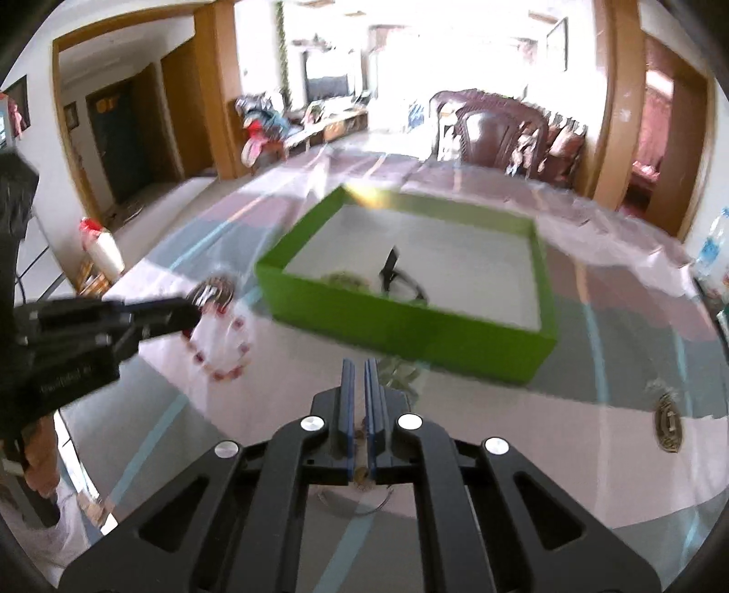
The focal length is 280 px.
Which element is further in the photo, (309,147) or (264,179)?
(309,147)

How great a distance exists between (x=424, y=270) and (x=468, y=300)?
6.9 centimetres

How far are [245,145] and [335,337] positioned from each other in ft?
10.357

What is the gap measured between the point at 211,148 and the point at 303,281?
3535 millimetres

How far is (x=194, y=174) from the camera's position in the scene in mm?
3276

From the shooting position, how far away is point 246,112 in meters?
2.452

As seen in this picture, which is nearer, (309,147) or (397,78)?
(309,147)

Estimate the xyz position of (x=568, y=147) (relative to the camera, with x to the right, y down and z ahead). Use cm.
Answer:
(178.5, -128.1, 165.2)

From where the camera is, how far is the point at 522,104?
2.205ft

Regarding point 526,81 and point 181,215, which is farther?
point 526,81

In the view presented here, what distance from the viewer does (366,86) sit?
4489 millimetres

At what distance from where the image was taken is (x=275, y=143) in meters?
2.595

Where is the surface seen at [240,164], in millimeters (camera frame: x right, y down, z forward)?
(-1417, -1552, 2838)

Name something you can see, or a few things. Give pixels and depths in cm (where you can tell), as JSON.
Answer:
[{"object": "bracelet", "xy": [223, 340]}, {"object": "green box", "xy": [410, 326], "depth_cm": 22.2}]

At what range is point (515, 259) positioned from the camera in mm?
321

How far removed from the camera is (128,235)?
2.226 meters

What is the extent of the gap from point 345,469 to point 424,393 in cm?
17.9

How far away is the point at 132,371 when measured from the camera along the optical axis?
243mm
